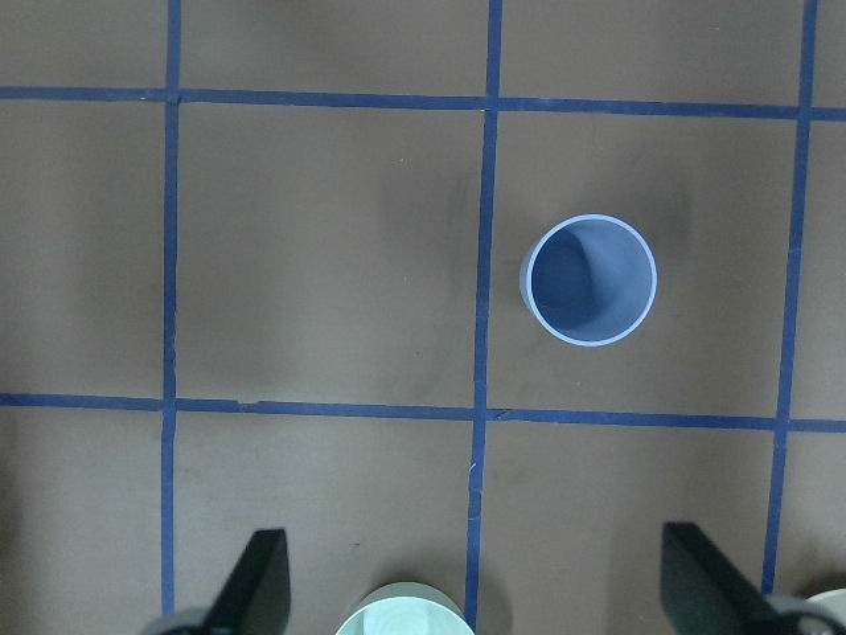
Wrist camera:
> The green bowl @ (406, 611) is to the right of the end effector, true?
no
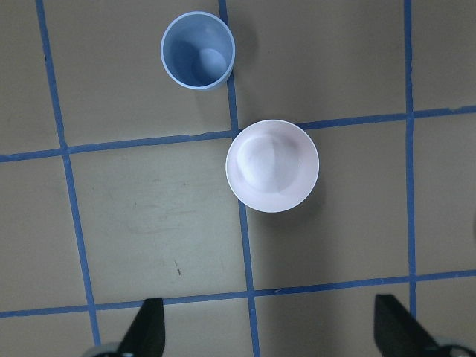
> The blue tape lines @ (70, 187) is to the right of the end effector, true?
no
